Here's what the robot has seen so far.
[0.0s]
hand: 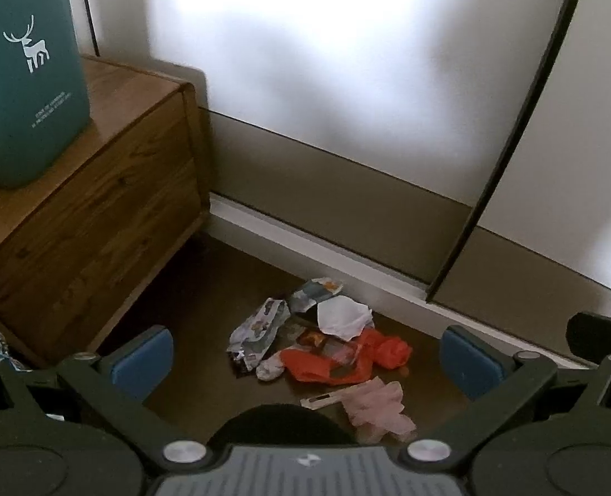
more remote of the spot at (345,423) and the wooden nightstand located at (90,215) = spot at (345,423)
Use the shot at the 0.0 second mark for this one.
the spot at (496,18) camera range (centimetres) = 43
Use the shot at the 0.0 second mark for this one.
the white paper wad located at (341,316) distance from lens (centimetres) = 101
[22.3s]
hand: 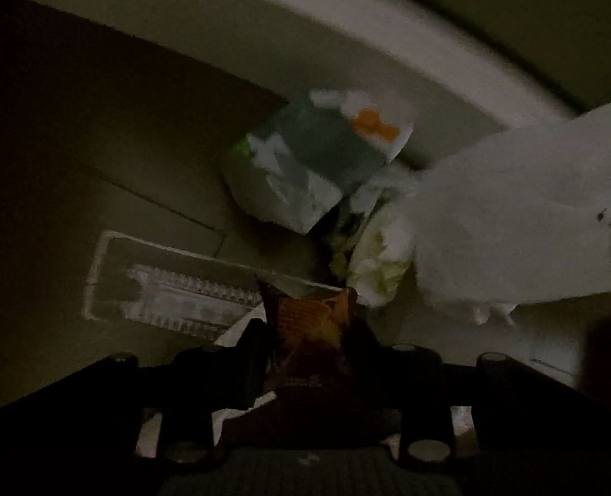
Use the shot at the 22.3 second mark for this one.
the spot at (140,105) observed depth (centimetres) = 27
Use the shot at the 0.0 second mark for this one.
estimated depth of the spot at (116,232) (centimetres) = 77
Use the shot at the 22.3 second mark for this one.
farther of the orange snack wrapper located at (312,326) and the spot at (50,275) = spot at (50,275)
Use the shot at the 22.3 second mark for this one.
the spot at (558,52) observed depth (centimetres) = 22
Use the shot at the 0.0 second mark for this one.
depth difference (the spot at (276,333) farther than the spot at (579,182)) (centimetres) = 47
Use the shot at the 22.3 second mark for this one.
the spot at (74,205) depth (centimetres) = 26
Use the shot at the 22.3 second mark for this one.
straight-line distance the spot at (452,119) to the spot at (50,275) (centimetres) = 30
